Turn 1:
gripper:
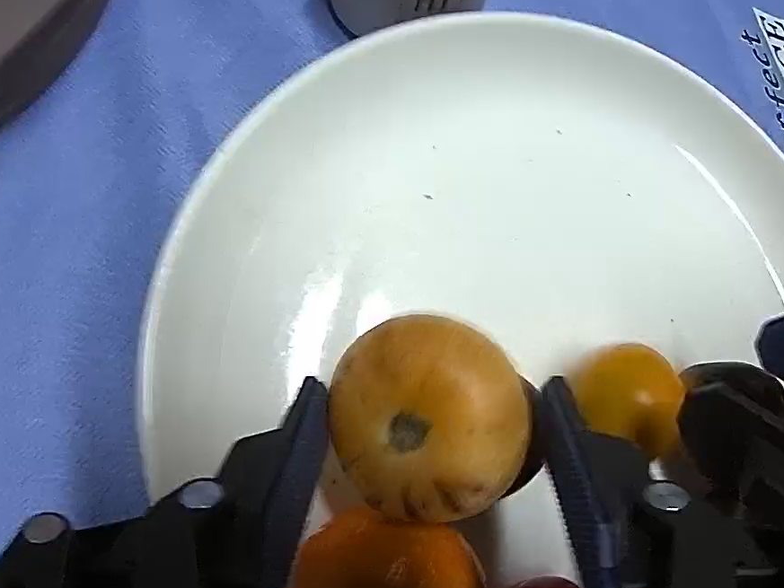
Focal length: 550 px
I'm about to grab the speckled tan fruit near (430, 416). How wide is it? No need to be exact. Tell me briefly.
43 mm
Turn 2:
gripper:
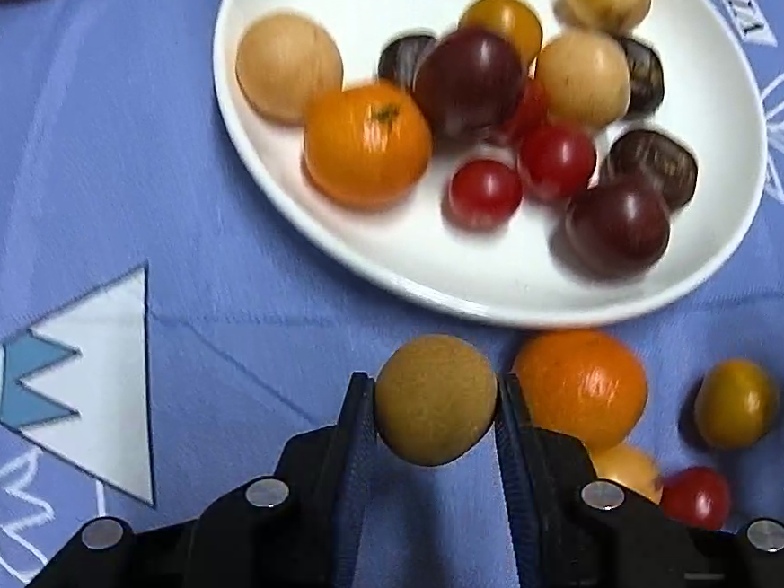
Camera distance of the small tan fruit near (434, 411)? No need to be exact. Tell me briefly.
About 108 mm.
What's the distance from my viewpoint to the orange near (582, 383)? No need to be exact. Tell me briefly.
Looks like 165 mm.
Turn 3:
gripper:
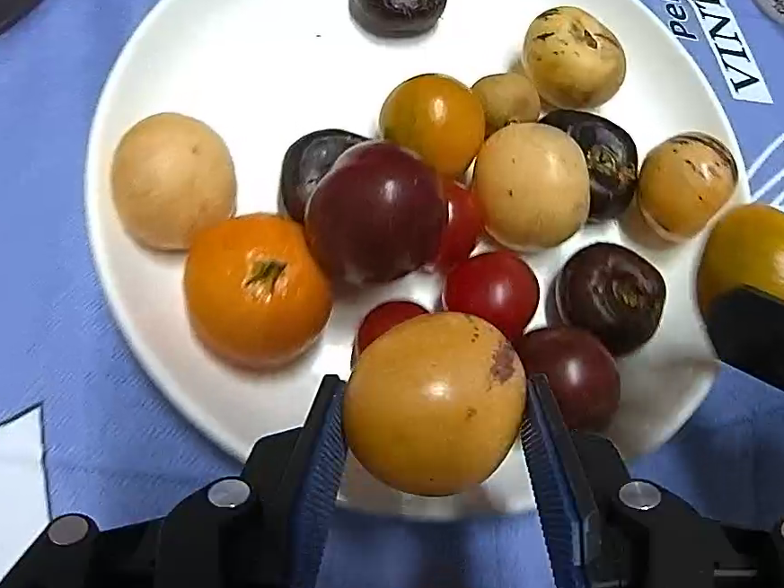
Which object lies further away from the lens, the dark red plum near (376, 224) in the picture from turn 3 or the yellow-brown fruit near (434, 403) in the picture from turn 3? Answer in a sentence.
The dark red plum is the more distant one.
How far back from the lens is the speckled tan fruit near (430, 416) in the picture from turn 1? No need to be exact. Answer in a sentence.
It's 106 mm away.
